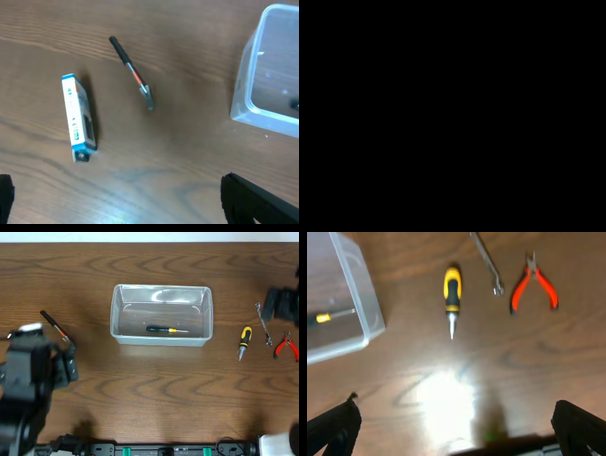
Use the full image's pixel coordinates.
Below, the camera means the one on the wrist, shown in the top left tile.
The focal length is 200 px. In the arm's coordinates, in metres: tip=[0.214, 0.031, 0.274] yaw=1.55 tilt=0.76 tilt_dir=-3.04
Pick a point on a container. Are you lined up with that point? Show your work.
Container: at (283, 81)
Spot straight below the gripper: (139, 176)
Gap right in the image ≈ 0.278 m
Gap up in the image ≈ 0.176 m
Image right, in the arm's axes = (cos(yaw), sin(yaw)) = (cos(1.55), sin(1.55)) = (0.021, 1.000)
Image up, in the arm's axes = (-sin(yaw), cos(yaw)) = (-1.000, 0.021)
Move = gap right * image right + gap up * image up = 0.278 * (0.021, 1.000) + 0.176 * (-1.000, 0.021) = (-0.170, 0.282) m
New position = tip + move = (0.214, 0.031) + (-0.170, 0.282) = (0.044, 0.313) m
Length of the move = sqrt((-0.170)^2 + 0.282^2) = 0.329 m
Lined up (within 0.02 m)? 0.329 >= 0.02, so no
